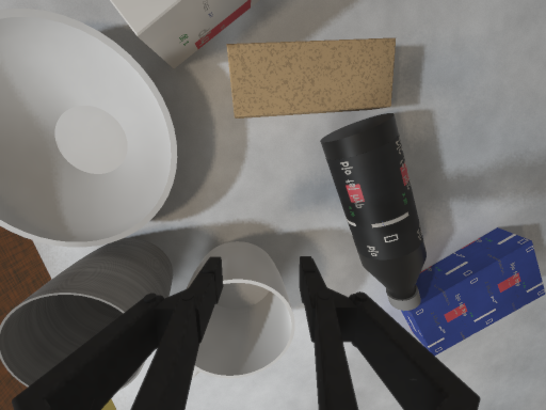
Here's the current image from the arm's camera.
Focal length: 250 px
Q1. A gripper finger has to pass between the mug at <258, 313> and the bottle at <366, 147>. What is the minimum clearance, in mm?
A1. 76 mm.

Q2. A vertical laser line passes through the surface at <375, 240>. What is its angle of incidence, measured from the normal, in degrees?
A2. 40°.

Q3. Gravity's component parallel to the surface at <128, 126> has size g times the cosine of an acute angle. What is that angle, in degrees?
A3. 63°.

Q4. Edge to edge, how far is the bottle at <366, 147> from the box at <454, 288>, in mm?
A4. 7 mm.

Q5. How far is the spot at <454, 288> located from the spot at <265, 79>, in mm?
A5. 270 mm.

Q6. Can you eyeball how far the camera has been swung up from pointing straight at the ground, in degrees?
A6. 18°.

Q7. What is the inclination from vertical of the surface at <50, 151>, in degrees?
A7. 63°.

